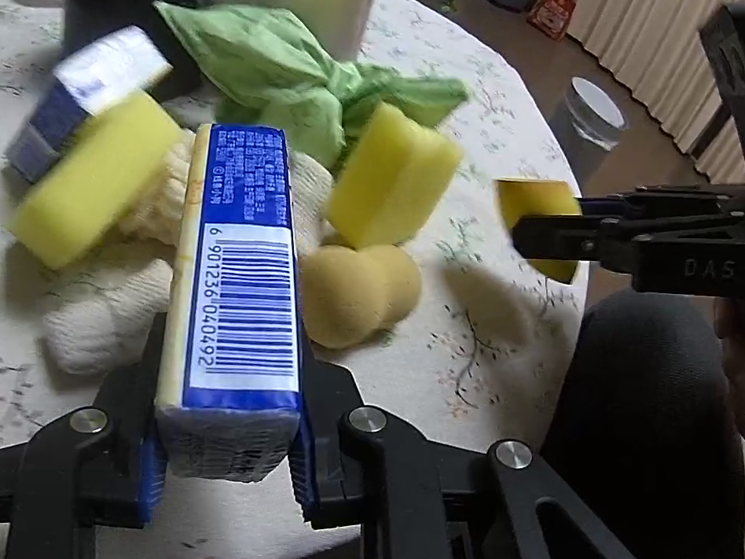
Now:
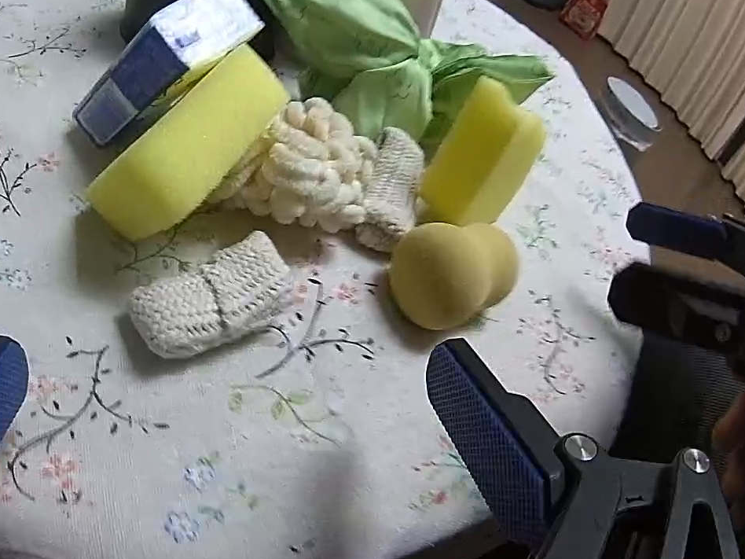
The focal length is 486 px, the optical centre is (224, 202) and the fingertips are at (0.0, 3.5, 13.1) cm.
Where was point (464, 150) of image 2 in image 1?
[363, 176]
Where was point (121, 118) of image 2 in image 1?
[42, 157]
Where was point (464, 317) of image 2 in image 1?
[361, 335]
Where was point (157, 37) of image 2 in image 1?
[61, 87]
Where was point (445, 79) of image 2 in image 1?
[358, 104]
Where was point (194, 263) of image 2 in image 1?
[105, 289]
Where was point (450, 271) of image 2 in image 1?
[338, 293]
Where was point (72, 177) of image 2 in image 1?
[5, 211]
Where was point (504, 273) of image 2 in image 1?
[404, 292]
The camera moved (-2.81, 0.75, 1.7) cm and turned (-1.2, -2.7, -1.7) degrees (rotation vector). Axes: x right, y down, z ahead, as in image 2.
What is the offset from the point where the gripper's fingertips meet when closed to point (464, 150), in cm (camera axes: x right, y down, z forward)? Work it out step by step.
In image 1: (363, 176)
Lens distortion: too large to triangulate
Estimated depth ≈ 17.3 cm
Right of the camera ≈ 9.4 cm
Down from the camera ≈ -2.0 cm
From the fingertips = (right, down, depth) - fingertips = (9.4, -2.0, 17.3) - (0.0, 3.5, 13.1) = (9.4, -5.5, 4.2) cm
Between the fingers? no
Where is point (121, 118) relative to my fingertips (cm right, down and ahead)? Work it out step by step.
In image 1: (42, 157)
Lens distortion: too large to triangulate
Estimated depth ≈ 18.5 cm
Right of the camera = (x - centre x) × depth / focal length = (121 - 224) × 18.5 / 486 = -3.9 cm
Down from the camera = (y - centre y) × depth / focal length = (118 - 202) × 18.5 / 486 = -3.2 cm
From the fingertips = (right, down, depth) - fingertips = (-3.9, -3.2, 18.5) - (0.0, 3.5, 13.1) = (-3.9, -6.7, 5.4) cm
Between the fingers? no
